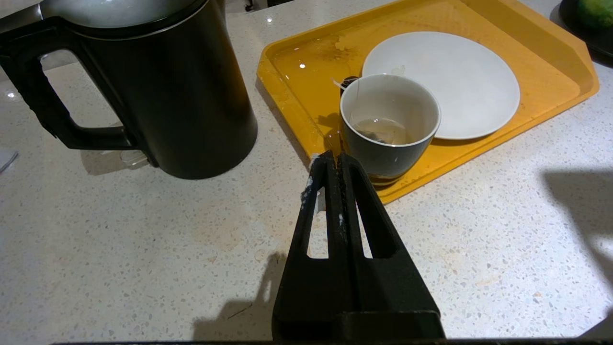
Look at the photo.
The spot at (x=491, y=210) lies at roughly 0.337 m from the camera.
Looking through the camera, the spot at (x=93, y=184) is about 0.362 m away.
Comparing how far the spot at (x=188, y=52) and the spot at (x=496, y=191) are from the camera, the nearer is the spot at (x=188, y=52).
